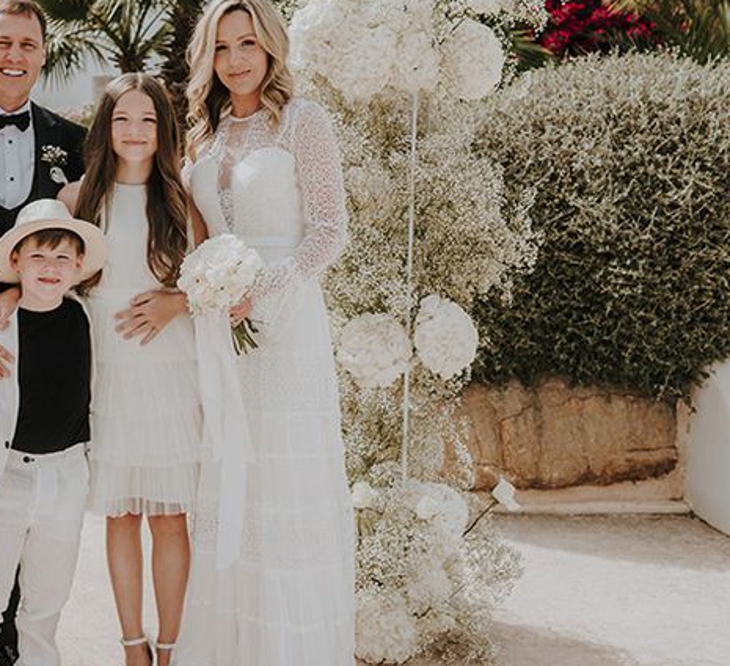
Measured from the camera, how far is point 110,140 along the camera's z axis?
357cm

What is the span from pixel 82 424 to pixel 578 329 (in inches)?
134

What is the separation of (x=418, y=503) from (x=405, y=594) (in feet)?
1.21

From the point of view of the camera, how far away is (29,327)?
11.5 feet

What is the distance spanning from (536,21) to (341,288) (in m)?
1.26

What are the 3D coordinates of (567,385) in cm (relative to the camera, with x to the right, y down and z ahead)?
(118, 30, 648)

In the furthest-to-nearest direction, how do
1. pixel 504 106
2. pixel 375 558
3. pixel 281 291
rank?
pixel 504 106 > pixel 375 558 > pixel 281 291

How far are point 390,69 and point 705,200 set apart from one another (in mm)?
2782

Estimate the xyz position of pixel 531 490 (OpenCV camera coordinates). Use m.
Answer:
(0.97, 0.92, 6.57)

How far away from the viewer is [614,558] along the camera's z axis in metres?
5.78

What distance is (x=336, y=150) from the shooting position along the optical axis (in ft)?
11.8

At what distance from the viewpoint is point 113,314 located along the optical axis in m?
3.59

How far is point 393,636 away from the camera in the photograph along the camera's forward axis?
4.23 m

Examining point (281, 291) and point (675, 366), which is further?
point (675, 366)

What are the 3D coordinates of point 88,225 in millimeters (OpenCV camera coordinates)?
(-861, -335, 3357)

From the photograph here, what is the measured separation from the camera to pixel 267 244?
3541mm

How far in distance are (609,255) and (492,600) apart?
7.14ft

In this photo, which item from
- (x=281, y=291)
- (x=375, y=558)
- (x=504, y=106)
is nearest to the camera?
(x=281, y=291)

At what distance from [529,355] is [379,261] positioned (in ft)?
7.56

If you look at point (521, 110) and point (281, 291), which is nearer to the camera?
point (281, 291)

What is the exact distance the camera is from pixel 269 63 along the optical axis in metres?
3.55

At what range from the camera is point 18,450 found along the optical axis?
3542mm

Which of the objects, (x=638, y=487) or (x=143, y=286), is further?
(x=638, y=487)
